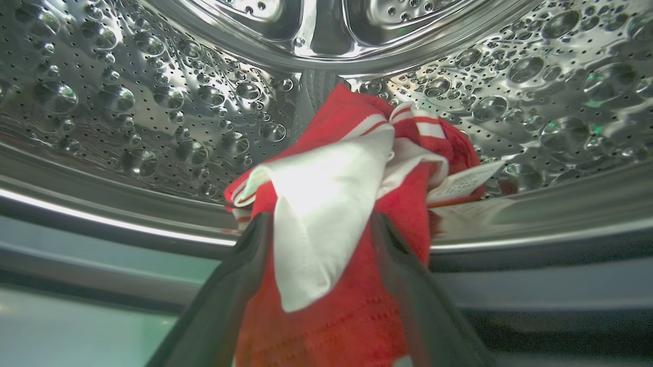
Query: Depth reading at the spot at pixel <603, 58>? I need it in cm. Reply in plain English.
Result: Its depth is about 17.9 cm.
